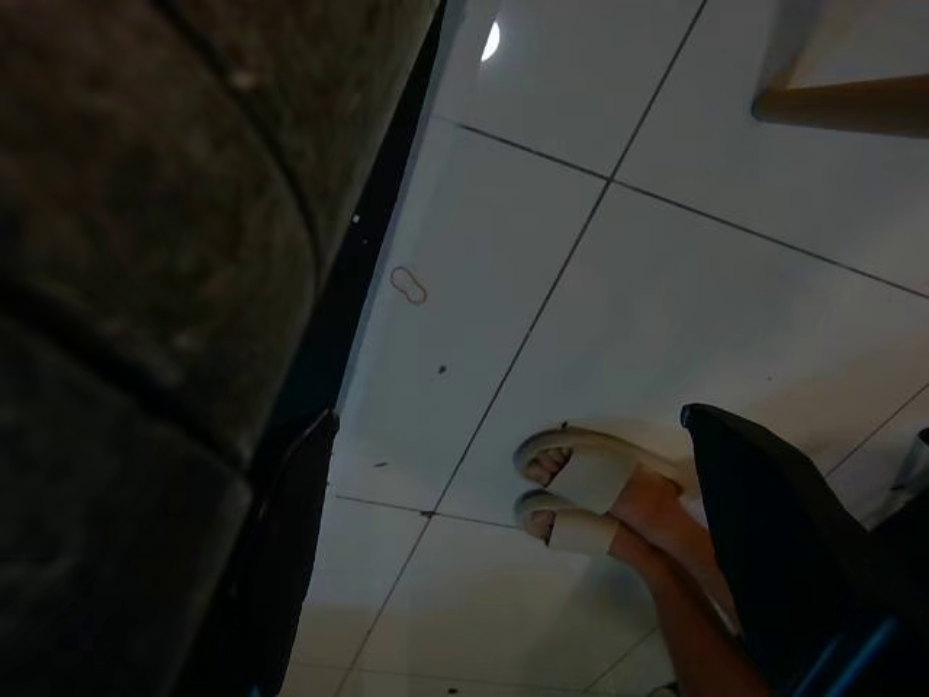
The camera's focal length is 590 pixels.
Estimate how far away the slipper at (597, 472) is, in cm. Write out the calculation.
True size ≈ 10.5 cm
Edges: (583, 506), (613, 436)
Apparent size = √((613 − 583)² + (506 − 436)²) = 76 px
Distance = focal length × true size ÷ apparent size = 590 × 10.5 ÷ 76 = 81.5 cm
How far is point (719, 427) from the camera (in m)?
0.102
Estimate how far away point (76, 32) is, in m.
0.047
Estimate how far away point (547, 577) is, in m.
0.922
